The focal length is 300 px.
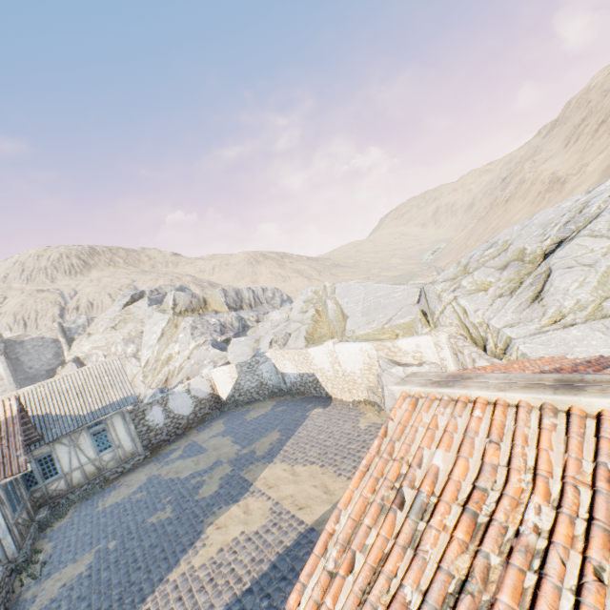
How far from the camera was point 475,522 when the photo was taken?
2.24 metres

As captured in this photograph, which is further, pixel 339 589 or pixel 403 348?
pixel 403 348

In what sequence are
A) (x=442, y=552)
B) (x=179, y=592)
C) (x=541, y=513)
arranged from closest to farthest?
(x=541, y=513) < (x=442, y=552) < (x=179, y=592)

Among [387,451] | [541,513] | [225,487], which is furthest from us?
[225,487]

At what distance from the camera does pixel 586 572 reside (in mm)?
1699

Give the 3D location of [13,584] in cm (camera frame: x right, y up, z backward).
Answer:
(-1018, -978, -1066)

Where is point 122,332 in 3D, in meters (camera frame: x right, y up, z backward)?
(-26.71, -3.97, -44.62)

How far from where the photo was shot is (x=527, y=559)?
190 cm

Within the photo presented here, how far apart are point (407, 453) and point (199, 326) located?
3432 cm

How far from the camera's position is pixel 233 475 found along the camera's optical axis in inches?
499

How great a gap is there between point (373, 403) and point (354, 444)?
2826mm

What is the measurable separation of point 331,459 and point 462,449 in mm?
9580

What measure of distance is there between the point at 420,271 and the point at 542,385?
244 ft

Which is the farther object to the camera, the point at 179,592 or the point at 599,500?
the point at 179,592

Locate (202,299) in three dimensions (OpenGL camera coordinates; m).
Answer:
(-14.94, 0.76, -44.47)

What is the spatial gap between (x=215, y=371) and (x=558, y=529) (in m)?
22.9

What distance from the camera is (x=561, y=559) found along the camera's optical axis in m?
1.80

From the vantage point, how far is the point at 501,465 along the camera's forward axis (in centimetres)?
247

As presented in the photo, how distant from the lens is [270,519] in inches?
364

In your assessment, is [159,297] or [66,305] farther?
[66,305]

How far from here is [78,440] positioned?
16.8m

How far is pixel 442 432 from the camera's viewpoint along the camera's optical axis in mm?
3059

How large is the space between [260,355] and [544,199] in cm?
6173
